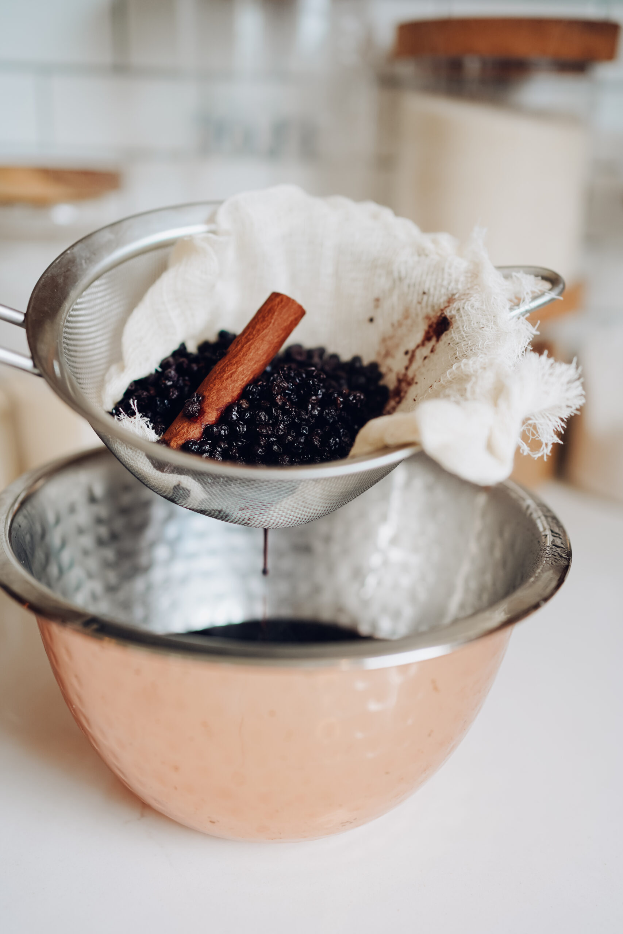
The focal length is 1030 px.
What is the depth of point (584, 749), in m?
0.43
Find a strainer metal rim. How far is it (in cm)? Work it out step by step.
Pixel: (83, 277)
Edge pixels: (58, 257), (324, 478)
Size in the image = √((324 − 58)² + (478 − 257)²) = 346 px
True size ≈ 13.2 cm
Depth = focal length × true size / size in the image = 1030 × 13.2 / 346 = 39.3 cm
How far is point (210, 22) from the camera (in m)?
0.63
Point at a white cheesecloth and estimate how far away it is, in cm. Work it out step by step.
Pixel: (371, 319)
Edge pixels: (173, 252), (580, 398)
Size in the image = √((580 − 173)² + (398 − 252)²) = 432 px
True size ≈ 18.0 cm
Depth = focal length × true size / size in the image = 1030 × 18.0 / 432 = 42.9 cm
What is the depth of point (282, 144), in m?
0.67
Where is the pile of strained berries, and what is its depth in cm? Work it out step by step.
Pixel: (267, 405)
Edge pixels: (121, 400), (383, 407)
Size in the image = √((383 − 121)² + (407 − 400)²) = 262 px
True size ≈ 10.1 cm
Depth = focal length × true size / size in the image = 1030 × 10.1 / 262 = 39.7 cm
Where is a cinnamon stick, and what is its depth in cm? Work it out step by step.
Pixel: (236, 369)
Edge pixels: (171, 446), (292, 298)
Size in the image = √((292 − 171)² + (446 − 298)²) = 191 px
True size ≈ 7.5 cm
Depth = focal length × true size / size in the image = 1030 × 7.5 / 191 = 40.4 cm
